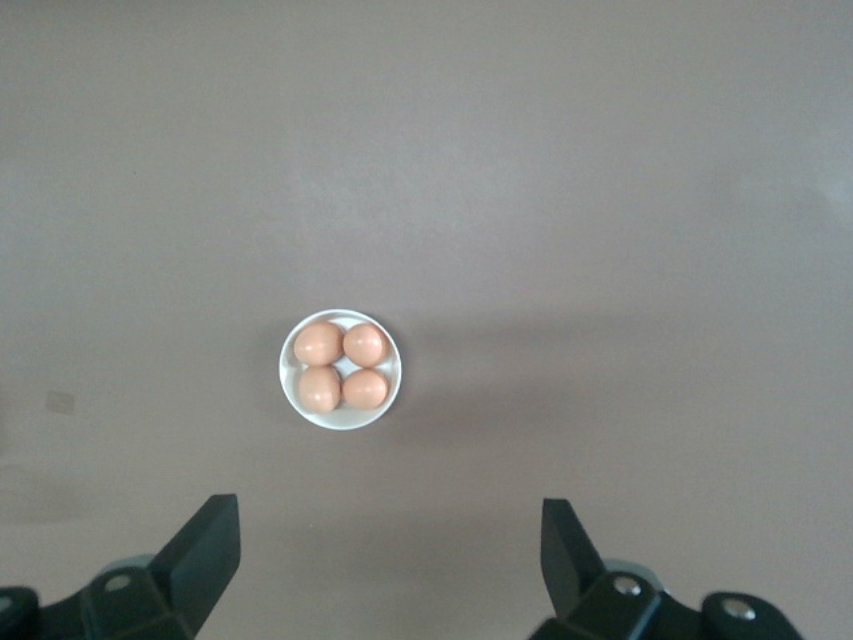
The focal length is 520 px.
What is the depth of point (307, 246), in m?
0.530
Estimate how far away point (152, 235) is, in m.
0.531
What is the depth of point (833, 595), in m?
0.569
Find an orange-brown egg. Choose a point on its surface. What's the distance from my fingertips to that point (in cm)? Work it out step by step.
Where the fingertips would meet: at (395, 509), depth ≈ 16.4 cm
Orange-brown egg: at (365, 343), depth ≈ 49.3 cm
Ahead = object depth − fingertip depth = 49.3 − 16.4 = 32.9 cm
Right of the fingertips ≈ -5.0 cm
Down from the fingertips ≈ -3.9 cm
Straight-line distance = √(ahead² + right² + down²) = √(32.9² + (-5.0)² + (-3.9)²) = 33.5 cm
